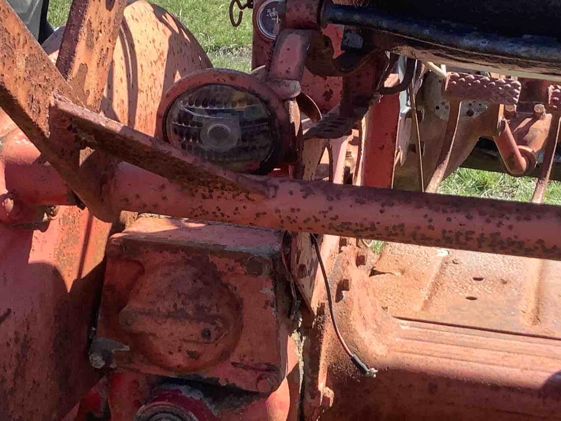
**Give me the depth of the round light lens near (x=224, y=127).**
1.3 m, roughly.

**Longest visible extent of the round light lens near (x=224, y=127)?**
I'd guess 0.1 m.

